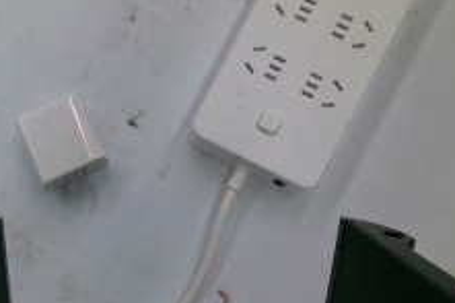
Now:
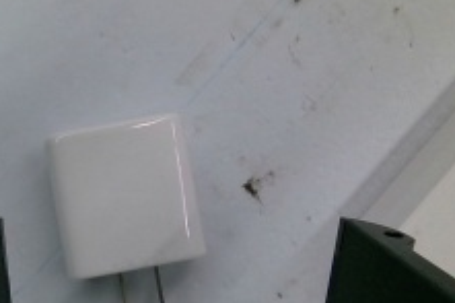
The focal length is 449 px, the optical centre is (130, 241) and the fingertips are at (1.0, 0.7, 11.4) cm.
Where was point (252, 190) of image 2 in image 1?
[133, 124]
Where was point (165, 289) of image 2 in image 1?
[97, 189]
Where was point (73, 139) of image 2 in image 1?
[28, 119]
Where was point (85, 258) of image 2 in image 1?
[45, 174]
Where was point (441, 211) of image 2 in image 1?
[216, 101]
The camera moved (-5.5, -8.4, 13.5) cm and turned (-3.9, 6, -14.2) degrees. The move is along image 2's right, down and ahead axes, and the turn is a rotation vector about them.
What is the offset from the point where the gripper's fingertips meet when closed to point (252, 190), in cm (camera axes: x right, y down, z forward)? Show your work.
In image 1: (133, 124)
Lens distortion: small
With the camera's turn undone = (133, 124) rotated by (3.9, -6, 14.2) degrees = (119, 89)
Parallax in x = 119 - 252 = -133 px
Pixels from centre = 119 - 130 = -11 px
Depth = (focal length * move right - pixels from centre * move ahead) / parallax = (449 * (-5.5) - (-11) * 13.5) / (-133) = (-2469.5 - (-148.5)) / (-133) = -2321 / (-133) = 17.5 cm
Right of the camera = (x - centre x) * depth / focal length = (252 - 130) * 17.5 / 449 = 4.8 cm
Down from the camera = (y - centre y) * depth / focal length = (190 - 241) * 17.5 / 449 = -2.0 cm
Offset = (right, down, depth) - fingertips = (4.8, -2.0, 17.5) - (1.0, 0.7, 11.4) = (3.8, -2.7, 6.1) cm
Would the fingertips close on that exact spot? no
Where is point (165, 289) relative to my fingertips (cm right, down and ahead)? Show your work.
In image 1: (97, 189)
Lens distortion: small
With the camera's turn undone = (97, 189) rotated by (3.9, -6, 14.2) degrees = (67, 145)
Parallax in y = 145 - 289 = -144 px
Pixels from centre = 145 - 241 = -96 px
Depth = (focal length * move down - pixels from centre * move ahead) / parallax = (449 * (-8.4) - (-96) * 13.5) / (-144) = (-3771.6 - (-1296)) / (-144) = -2475.6 / (-144) = 17.2 cm
Right of the camera = (x - centre x) * depth / focal length = (165 - 130) * 17.2 / 449 = 1.3 cm
Down from the camera = (y - centre y) * depth / focal length = (289 - 241) * 17.2 / 449 = 1.8 cm
Offset = (right, down, depth) - fingertips = (1.3, 1.8, 17.2) - (1.0, 0.7, 11.4) = (0.3, 1.1, 5.8) cm
Would the fingertips close on that exact spot? no
